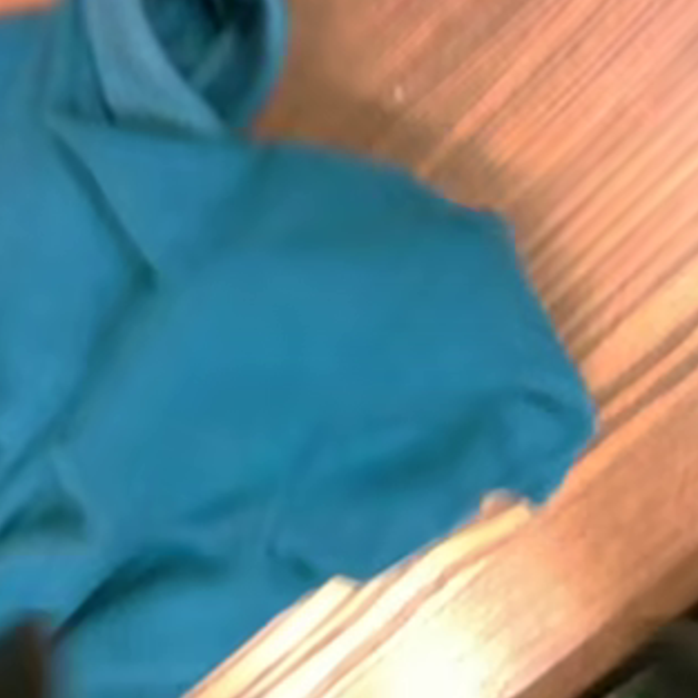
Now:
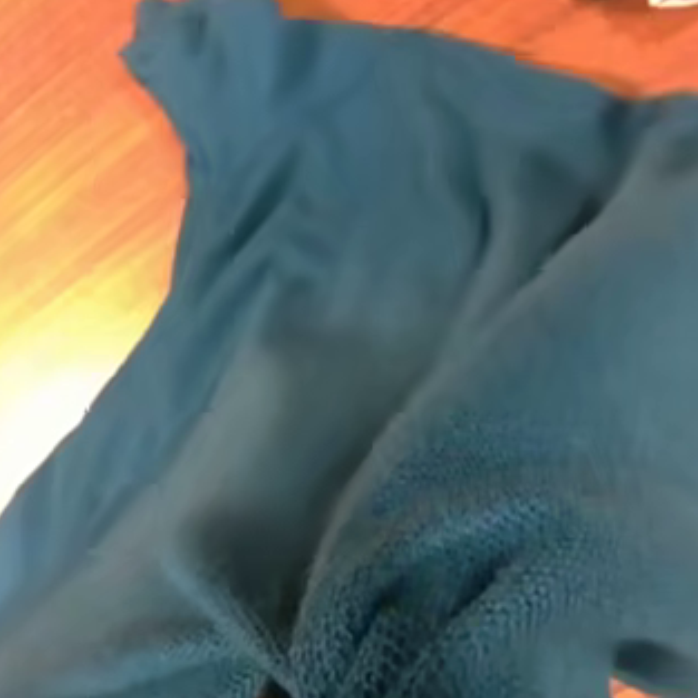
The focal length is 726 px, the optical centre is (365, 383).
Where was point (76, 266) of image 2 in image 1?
out of view
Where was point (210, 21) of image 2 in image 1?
out of view
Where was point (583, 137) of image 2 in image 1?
out of view
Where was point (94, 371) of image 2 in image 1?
out of view
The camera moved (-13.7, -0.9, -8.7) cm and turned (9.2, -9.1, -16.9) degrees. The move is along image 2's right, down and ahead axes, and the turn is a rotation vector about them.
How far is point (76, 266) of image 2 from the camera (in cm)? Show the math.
In image 1: out of view, so can't triangulate
Depth by eye: about 51.5 cm
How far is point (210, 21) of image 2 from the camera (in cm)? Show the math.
In image 1: out of view, so can't triangulate
Depth by eye: about 44.4 cm
